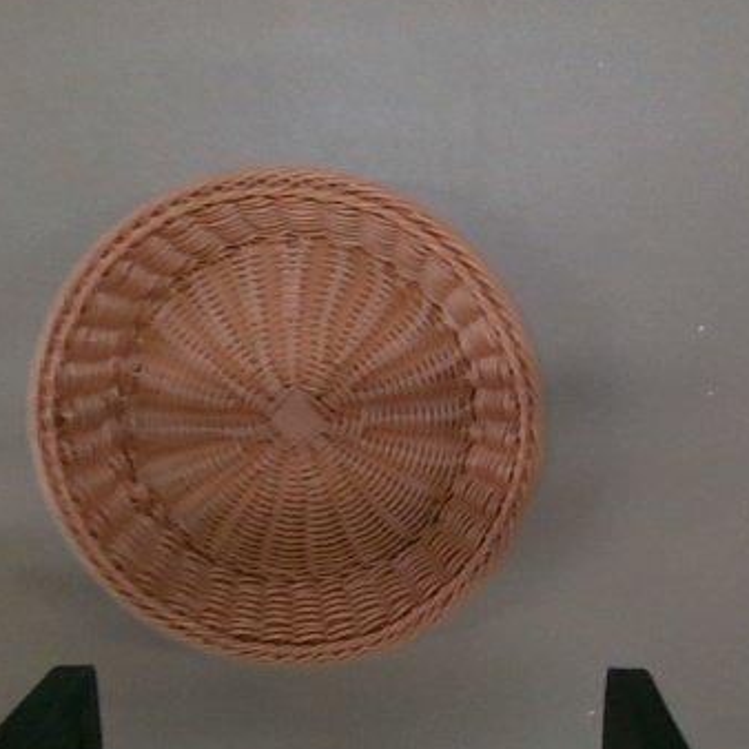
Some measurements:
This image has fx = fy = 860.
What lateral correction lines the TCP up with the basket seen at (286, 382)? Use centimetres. 6.9cm to the left
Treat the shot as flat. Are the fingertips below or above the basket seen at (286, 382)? below
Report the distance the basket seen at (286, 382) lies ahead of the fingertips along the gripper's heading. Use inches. 14.6in
